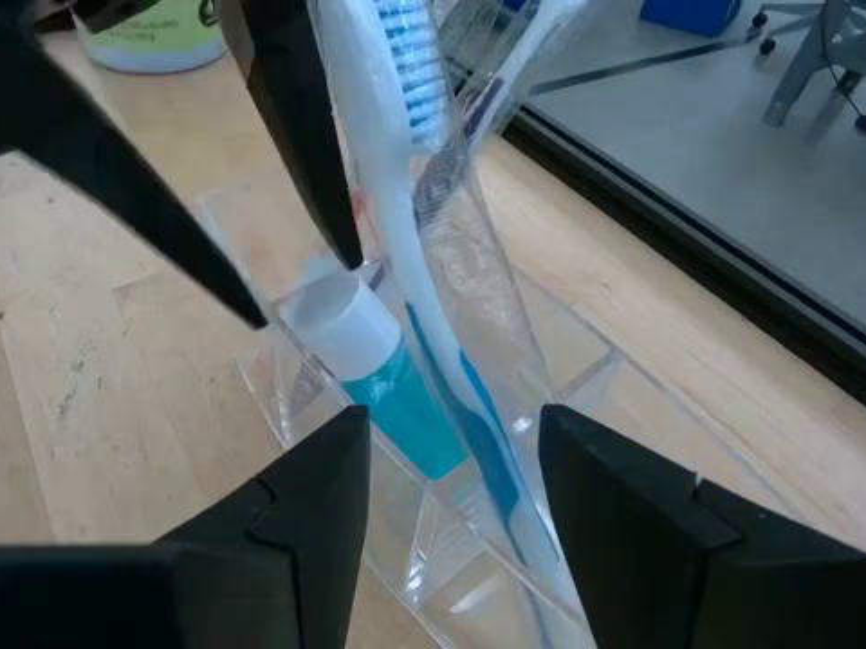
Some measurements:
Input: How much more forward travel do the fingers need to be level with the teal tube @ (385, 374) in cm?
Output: 5.4
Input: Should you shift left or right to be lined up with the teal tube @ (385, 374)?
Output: left
